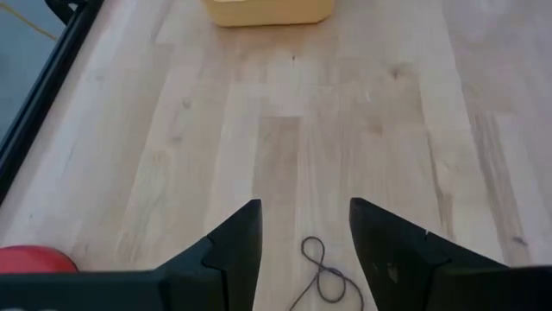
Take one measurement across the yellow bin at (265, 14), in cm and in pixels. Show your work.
True size ≈ 16.5 cm
Opposite edges: (210, 13), (330, 13)
Size in the image = 330 − 210 = 120 px
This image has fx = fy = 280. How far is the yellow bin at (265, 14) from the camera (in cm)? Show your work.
Depth = focal length × true size ÷ size in the image = 280 × 16.5 ÷ 120 = 38.5 cm
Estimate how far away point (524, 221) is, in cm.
25.4
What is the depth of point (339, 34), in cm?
37.9
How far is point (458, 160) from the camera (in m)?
0.286
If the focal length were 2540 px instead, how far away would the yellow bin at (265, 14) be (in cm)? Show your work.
Depth = focal length × true size ÷ size in the image = 2540 × 16.5 ÷ 120 = 349.2 cm
